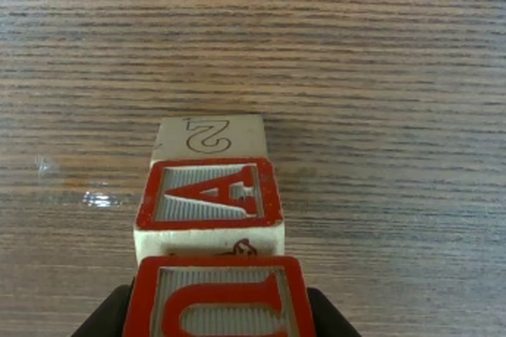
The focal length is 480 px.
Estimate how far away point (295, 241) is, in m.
0.167
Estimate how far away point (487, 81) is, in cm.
14.2
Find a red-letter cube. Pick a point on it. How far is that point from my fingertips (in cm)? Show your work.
Where the fingertips would meet: pixel (220, 311), depth ~ 9.5 cm
Red-letter cube: pixel (217, 336), depth ~ 7.5 cm
Forward = object depth - fingertip depth = 7.5 - 9.5 = -2.0 cm
Right of the fingertips ~ 0.0 cm
Down from the fingertips ~ -0.3 cm
Total distance = sqrt(forward**2 + right**2 + down**2) = sqrt((-2.0)**2 + 0.0**2 + (-0.3)**2) = 2.0 cm
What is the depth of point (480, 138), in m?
0.150
